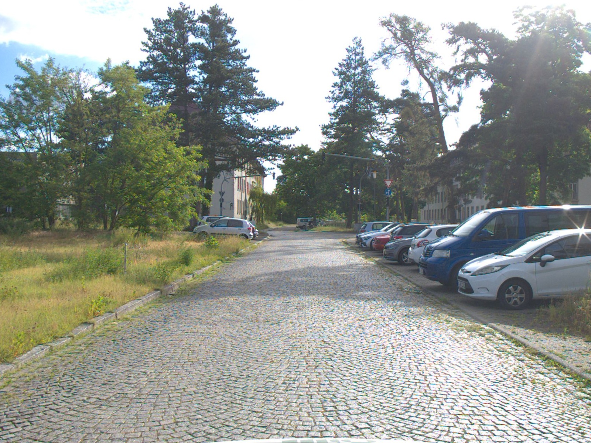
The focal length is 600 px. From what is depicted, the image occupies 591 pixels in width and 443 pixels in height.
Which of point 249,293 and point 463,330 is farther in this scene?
point 249,293

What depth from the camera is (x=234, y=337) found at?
25.5 ft

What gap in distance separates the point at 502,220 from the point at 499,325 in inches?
254

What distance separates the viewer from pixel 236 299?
1157 cm

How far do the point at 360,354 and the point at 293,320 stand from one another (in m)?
2.43

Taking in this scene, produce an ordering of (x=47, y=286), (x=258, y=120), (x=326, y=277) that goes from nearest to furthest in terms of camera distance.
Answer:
(x=47, y=286), (x=326, y=277), (x=258, y=120)

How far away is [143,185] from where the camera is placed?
110 feet

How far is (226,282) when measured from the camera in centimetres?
1504

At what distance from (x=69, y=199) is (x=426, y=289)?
26.5 metres

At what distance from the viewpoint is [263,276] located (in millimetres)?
16099

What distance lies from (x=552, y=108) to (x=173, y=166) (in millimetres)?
24143

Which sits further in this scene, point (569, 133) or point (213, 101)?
point (213, 101)

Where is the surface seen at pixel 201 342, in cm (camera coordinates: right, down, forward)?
(-115, 142, 737)

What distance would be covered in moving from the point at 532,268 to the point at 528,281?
481mm

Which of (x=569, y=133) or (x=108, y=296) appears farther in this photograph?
(x=569, y=133)

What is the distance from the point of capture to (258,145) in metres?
58.1

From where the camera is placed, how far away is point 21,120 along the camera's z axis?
107 ft

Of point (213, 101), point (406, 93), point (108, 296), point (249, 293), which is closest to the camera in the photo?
point (108, 296)

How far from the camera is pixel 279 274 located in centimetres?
1675

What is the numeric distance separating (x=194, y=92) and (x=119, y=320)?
4502 cm

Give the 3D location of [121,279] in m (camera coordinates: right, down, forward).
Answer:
(-3.84, 1.22, 13.15)

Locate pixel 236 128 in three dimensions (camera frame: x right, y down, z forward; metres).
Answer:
(-5.51, -8.24, 55.59)

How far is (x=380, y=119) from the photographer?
76707mm
